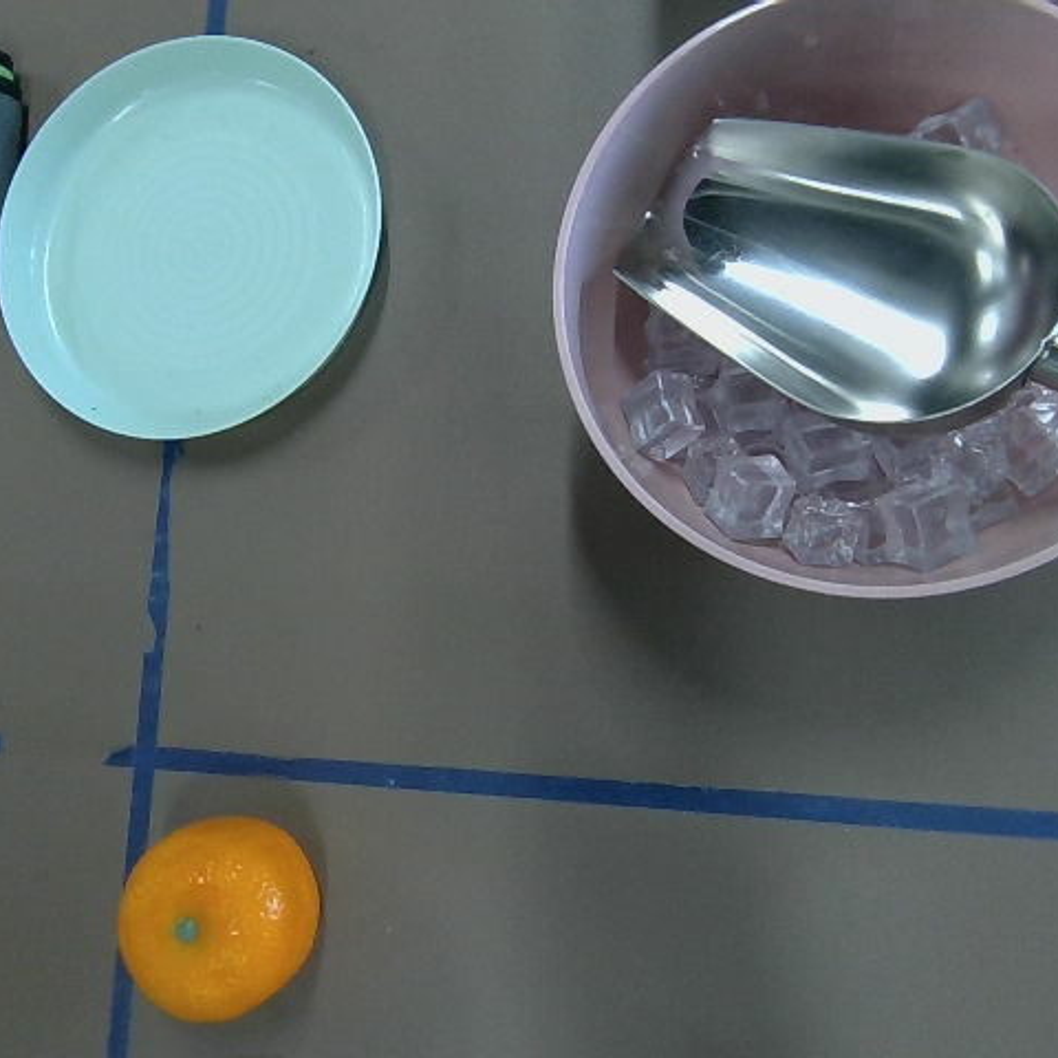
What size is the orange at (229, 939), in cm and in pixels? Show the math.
Real span ≈ 7.1 cm
Endpoints: (176, 832), (261, 1002)
Span in the image = sqrt((261 - 176)^2 + (1002 - 832)^2) = 190 px
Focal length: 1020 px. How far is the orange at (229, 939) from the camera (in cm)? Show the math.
Distance = focal length * real span / span in the image = 1020 * 7.1 / 190 = 38.1 cm
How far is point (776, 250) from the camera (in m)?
0.355
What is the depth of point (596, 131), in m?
0.442
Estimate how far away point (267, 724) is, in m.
0.439
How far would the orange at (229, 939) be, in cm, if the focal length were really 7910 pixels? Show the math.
Distance = focal length * real span / span in the image = 7910 * 7.1 / 190 = 295.6 cm
